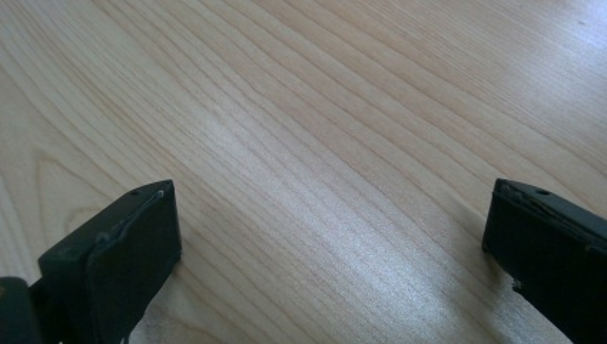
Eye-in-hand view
How do the surface at (457, 79) and the surface at (520, 284) compare, which is closer to the camera?
[A] the surface at (457, 79)
[B] the surface at (520, 284)
Answer: B
Please identify which of the surface at (340, 306) and the surface at (255, 48) is nearest the camera.
[A] the surface at (255, 48)
[B] the surface at (340, 306)
Answer: B
What's the distance to the surface at (146, 189) from the camera position?
[A] 13 cm
[B] 8 cm
[C] 5 cm
[D] 21 cm
Answer: B
